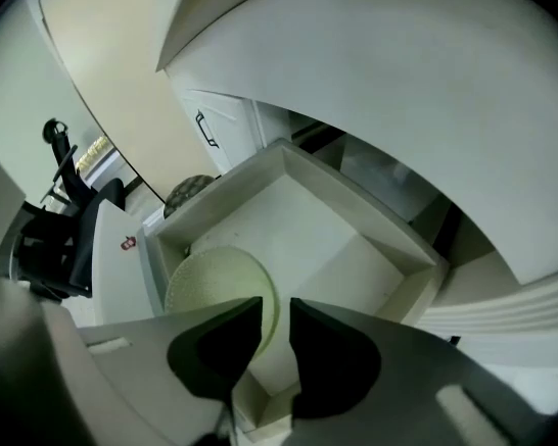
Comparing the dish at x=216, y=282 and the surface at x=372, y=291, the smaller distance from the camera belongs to the dish at x=216, y=282.
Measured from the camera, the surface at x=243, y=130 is 8 inches away.
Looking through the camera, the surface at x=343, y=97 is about 3 inches away.
